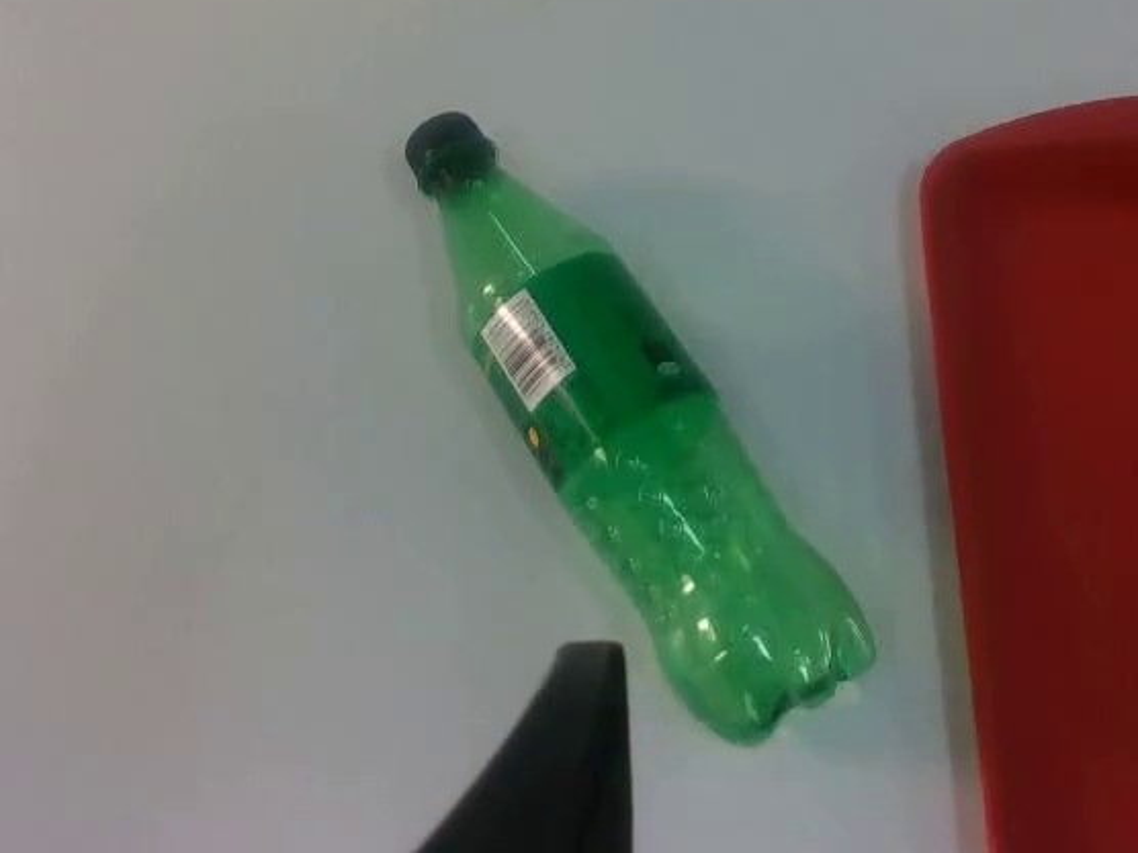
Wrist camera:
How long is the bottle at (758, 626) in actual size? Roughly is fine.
24 cm
